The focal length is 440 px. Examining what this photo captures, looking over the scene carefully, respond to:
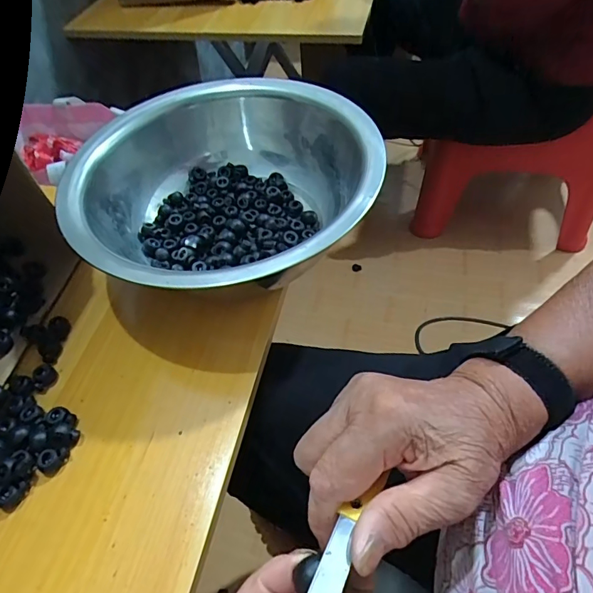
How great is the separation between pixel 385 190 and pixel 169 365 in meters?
0.99

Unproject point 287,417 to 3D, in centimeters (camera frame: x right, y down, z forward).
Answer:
(-0.8, 10.3, 37.9)

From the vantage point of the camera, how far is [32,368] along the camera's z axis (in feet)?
1.28

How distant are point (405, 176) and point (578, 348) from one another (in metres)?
1.11

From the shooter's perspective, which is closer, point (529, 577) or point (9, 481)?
point (529, 577)

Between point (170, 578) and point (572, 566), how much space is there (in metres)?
0.24

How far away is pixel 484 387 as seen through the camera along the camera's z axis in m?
0.25

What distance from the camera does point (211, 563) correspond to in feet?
2.38

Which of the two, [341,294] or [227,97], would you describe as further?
[341,294]

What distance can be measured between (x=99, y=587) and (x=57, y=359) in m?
0.19

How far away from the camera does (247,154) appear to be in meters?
0.50

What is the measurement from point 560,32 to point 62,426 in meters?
0.82

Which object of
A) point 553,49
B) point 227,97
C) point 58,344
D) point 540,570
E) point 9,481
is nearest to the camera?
point 540,570

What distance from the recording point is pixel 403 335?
0.99 metres

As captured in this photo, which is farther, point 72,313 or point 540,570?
point 72,313

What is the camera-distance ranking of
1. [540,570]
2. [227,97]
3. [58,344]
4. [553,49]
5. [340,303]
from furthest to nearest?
[340,303] > [553,49] > [227,97] > [58,344] > [540,570]

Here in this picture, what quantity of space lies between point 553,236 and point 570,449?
1.05 meters

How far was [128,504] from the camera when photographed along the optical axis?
0.32m

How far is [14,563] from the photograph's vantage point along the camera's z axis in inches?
11.99

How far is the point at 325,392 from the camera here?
0.38 m

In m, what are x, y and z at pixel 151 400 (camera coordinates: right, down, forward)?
(-0.121, 0.086, 0.370)

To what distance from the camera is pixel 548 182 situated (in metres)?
1.14

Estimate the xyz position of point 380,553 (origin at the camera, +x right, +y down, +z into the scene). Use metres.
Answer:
(0.037, 0.112, 0.194)
